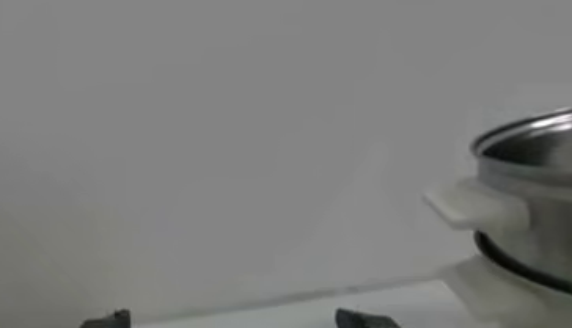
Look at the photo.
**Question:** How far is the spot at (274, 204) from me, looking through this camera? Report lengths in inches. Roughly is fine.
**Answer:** 27

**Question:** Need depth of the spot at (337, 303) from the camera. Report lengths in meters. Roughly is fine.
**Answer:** 0.67

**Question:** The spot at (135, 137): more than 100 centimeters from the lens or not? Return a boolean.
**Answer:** false

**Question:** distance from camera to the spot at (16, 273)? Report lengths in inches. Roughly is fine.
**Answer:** 27

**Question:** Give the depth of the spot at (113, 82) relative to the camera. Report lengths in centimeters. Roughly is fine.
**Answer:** 65

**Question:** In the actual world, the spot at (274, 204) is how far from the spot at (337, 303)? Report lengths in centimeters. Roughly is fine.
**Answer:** 15

